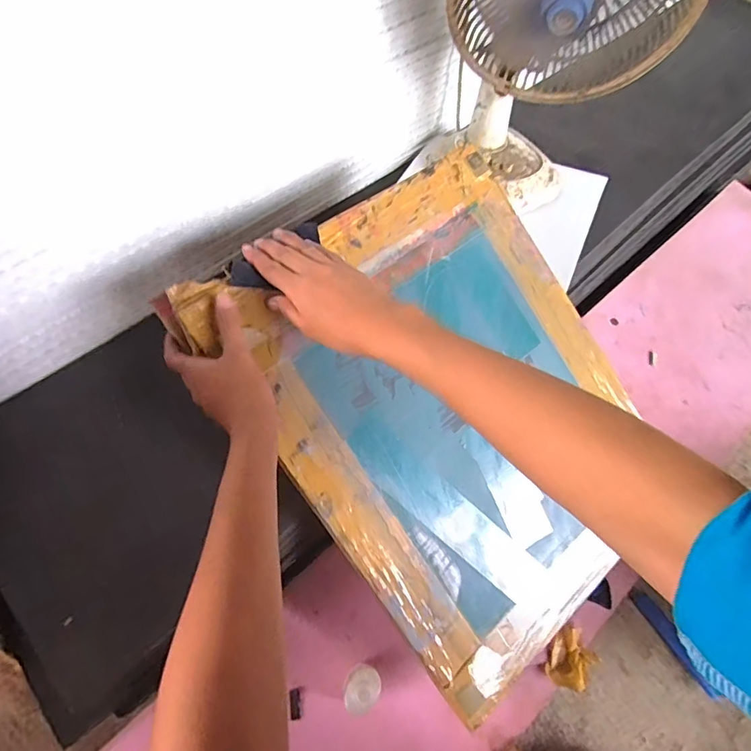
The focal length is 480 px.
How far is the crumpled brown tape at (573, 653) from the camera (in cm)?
51.2
